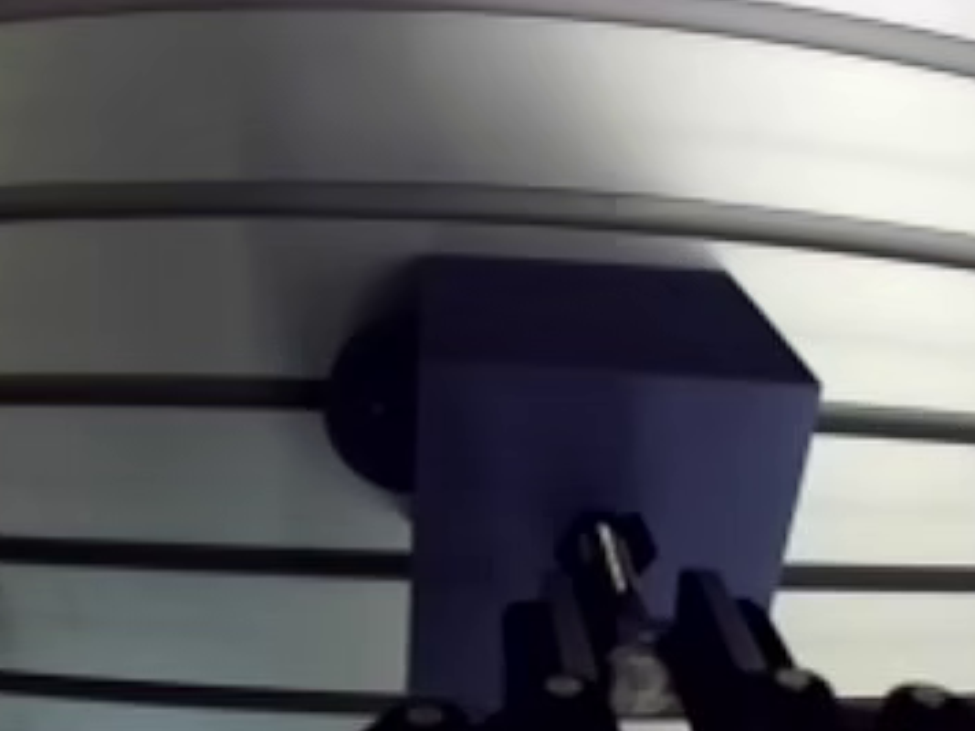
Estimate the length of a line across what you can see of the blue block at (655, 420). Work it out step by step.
True span ≈ 8.0 cm
Edge pixels: (404, 500), (811, 372)
Span in pixels = √((811 − 404)² + (500 − 372)²) = 427 px
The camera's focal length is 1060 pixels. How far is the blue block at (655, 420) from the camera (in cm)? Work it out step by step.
Depth = focal length × true span / span in pixels = 1060 × 8.0 / 427 = 19.9 cm
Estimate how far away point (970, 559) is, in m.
0.287
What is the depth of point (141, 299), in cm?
24.7
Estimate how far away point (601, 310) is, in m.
0.212
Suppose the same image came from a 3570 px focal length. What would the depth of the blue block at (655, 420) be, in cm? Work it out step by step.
Depth = focal length × true span / span in pixels = 3570 × 8.0 / 427 = 66.9 cm
